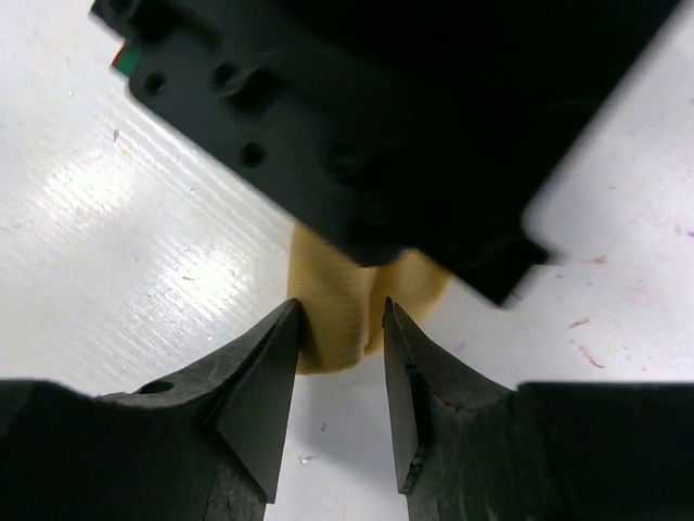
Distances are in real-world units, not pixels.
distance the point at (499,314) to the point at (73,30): 19.9 centimetres
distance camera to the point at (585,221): 17.4 centimetres
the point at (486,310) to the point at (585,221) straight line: 5.5 centimetres
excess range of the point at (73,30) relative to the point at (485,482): 11.8 centimetres
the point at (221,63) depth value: 6.1 centimetres
